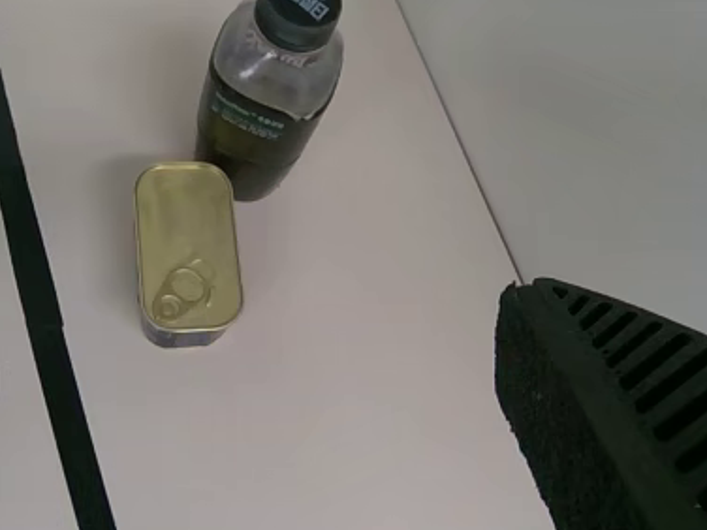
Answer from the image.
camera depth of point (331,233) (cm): 49.3
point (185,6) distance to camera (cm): 52.1
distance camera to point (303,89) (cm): 37.2
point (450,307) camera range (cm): 50.1
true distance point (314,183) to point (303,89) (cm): 13.5
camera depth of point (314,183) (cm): 50.3
